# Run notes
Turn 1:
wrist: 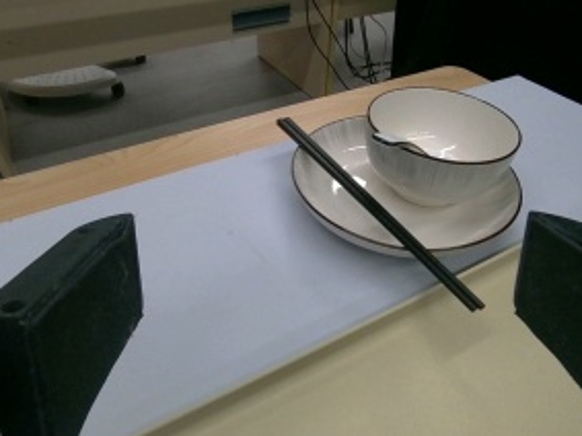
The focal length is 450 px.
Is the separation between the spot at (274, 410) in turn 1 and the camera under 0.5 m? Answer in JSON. {"result": true}
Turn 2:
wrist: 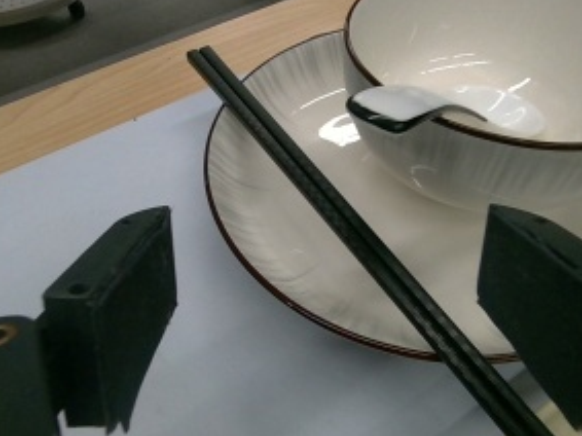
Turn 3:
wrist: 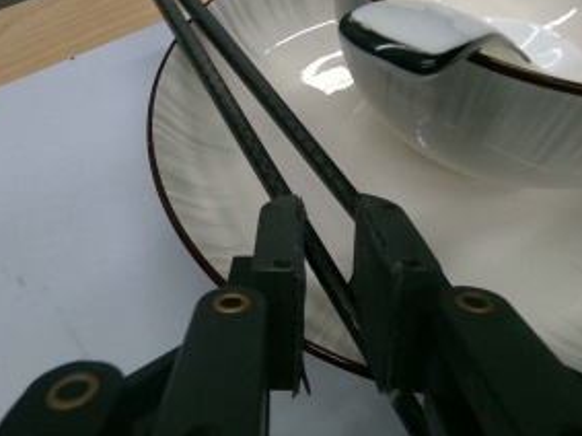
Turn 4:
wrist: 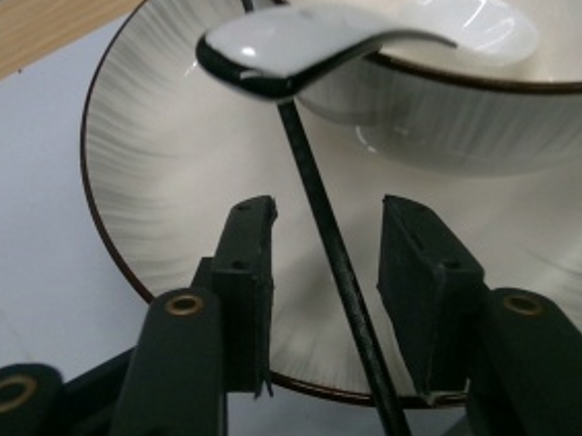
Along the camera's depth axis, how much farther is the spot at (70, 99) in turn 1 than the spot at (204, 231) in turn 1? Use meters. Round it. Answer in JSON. {"result_m": 1.37}
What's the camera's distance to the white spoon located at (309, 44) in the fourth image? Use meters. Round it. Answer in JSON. {"result_m": 0.06}
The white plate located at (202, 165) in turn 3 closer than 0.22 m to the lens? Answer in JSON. {"result": true}
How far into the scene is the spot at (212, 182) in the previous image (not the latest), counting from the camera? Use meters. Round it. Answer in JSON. {"result_m": 0.14}
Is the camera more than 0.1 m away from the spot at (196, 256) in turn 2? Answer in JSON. {"result": true}
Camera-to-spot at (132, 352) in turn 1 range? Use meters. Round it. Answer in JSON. {"result_m": 0.27}
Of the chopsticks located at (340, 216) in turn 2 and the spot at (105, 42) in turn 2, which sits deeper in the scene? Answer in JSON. {"result": "spot at (105, 42) in turn 2"}
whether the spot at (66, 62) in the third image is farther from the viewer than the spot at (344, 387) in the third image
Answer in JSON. {"result": true}
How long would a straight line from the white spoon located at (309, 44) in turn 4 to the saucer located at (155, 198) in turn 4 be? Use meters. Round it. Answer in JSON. {"result_m": 0.09}
